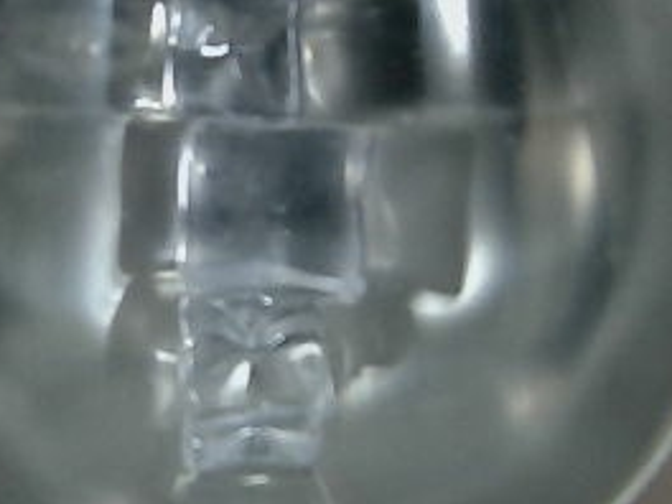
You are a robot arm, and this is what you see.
camera-nearest of the spot at pixel 411,418 and the spot at pixel 647,67 - The spot at pixel 411,418
viewer distance to the spot at pixel 360,467 - 12.6 cm
the spot at pixel 395,327 depth - 13.6 cm
the spot at pixel 413,446 camera depth - 12.8 cm
